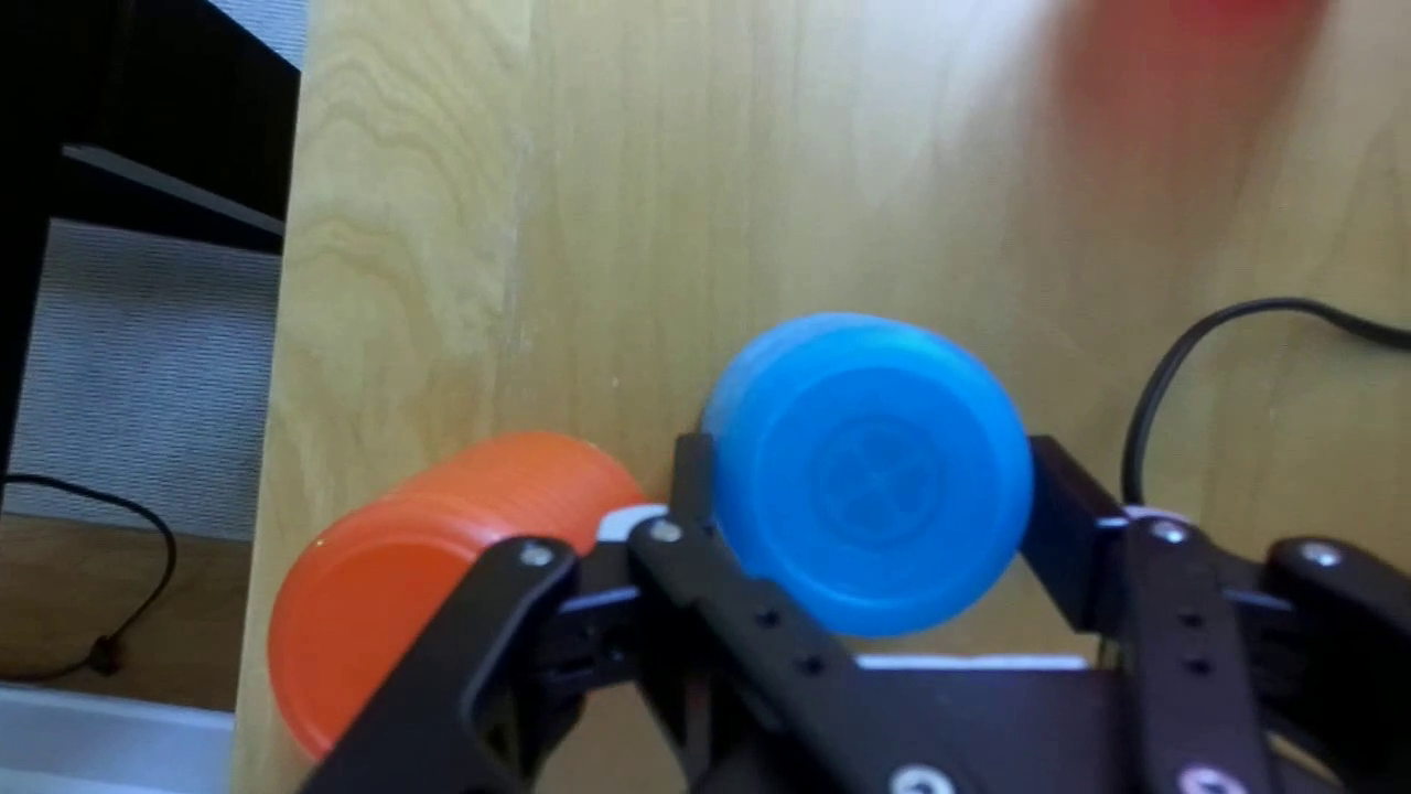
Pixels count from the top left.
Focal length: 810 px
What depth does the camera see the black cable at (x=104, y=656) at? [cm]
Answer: Roughly 104.3 centimetres.
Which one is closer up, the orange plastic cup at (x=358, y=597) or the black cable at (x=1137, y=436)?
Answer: The orange plastic cup.
